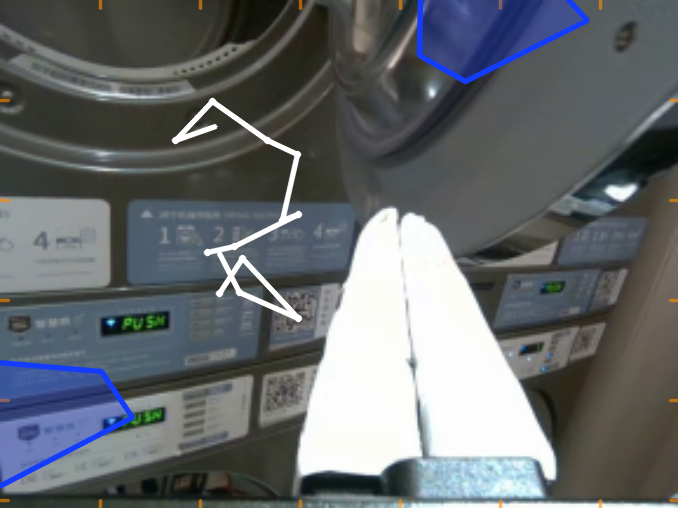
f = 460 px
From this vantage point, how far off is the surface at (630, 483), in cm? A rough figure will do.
approximately 132 cm
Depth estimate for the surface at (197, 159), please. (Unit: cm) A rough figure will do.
approximately 50 cm
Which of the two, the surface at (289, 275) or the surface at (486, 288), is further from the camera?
the surface at (486, 288)
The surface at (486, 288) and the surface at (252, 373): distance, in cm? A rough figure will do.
approximately 40 cm
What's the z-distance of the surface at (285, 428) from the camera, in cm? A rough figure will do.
approximately 71 cm
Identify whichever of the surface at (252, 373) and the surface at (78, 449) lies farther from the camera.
the surface at (252, 373)
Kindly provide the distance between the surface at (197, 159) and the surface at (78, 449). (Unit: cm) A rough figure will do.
approximately 36 cm
